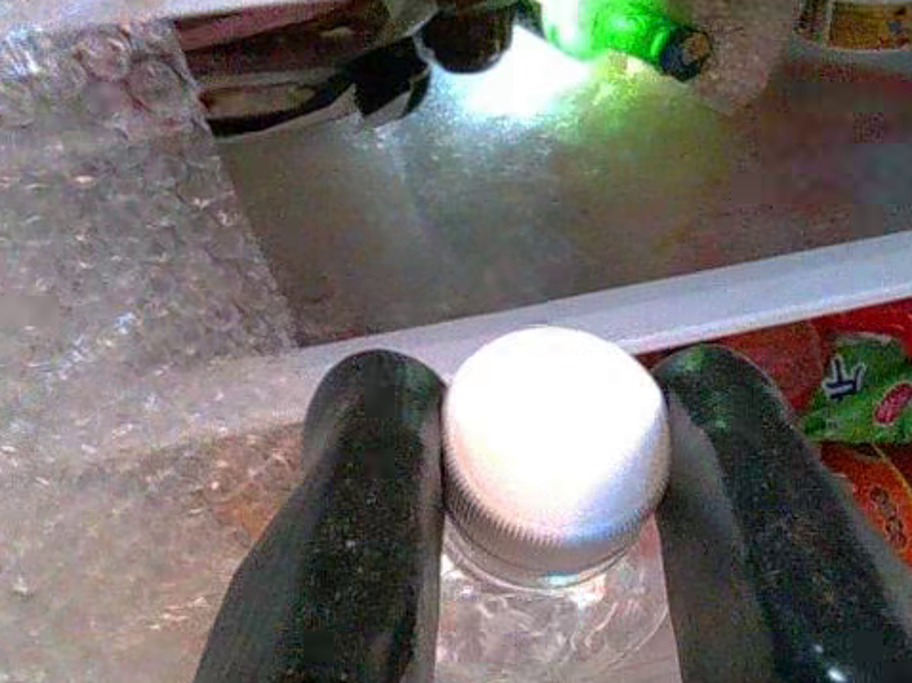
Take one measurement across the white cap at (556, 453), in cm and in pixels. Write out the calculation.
True size ≈ 2.9 cm
Endpoints: (553, 328), (559, 571)
Apparent size = √((559 − 553)² + (571 − 328)²) = 243 px
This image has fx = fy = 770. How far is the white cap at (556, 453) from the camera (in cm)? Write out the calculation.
Depth = focal length × true size ÷ apparent size = 770 × 2.9 ÷ 243 = 9.2 cm
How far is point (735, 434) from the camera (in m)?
0.078
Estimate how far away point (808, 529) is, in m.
0.065
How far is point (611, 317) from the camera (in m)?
0.323
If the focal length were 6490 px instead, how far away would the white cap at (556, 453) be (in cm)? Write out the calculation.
Depth = focal length × true size ÷ apparent size = 6490 × 2.9 ÷ 243 = 77.5 cm
